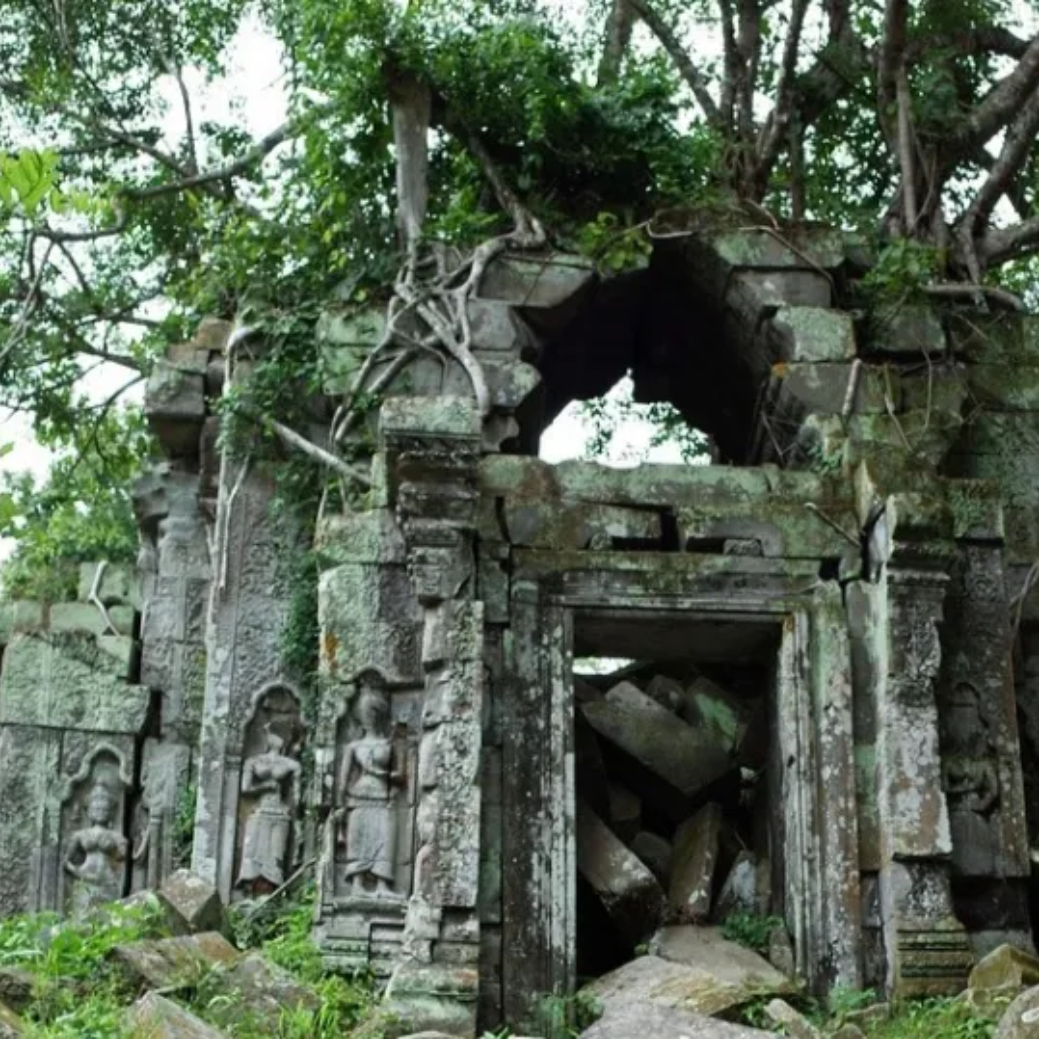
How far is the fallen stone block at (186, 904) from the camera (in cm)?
911.7
